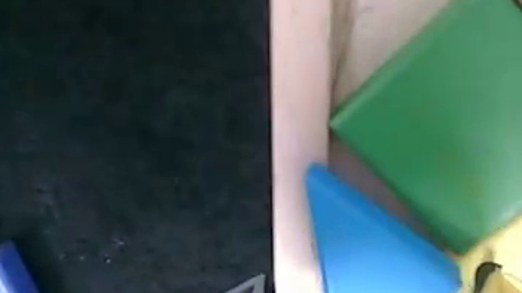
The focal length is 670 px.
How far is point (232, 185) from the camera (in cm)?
13.2
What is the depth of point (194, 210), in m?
0.135
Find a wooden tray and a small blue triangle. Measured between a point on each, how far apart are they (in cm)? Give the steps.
Wooden tray: at (296, 72), depth: about 11.7 cm
Small blue triangle: at (363, 258), depth: about 12.0 cm
Difference in the image plane: about 3.5 cm
Depth difference = 12.0 - 11.7 = 0.3 cm
Total distance = sqrt(difference in the image plane^2 + depth difference^2) = sqrt(3.5^2 + 0.3^2) = 3.5 cm
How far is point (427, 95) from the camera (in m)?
0.114
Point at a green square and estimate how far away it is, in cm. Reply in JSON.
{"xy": [473, 130], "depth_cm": 11.6}
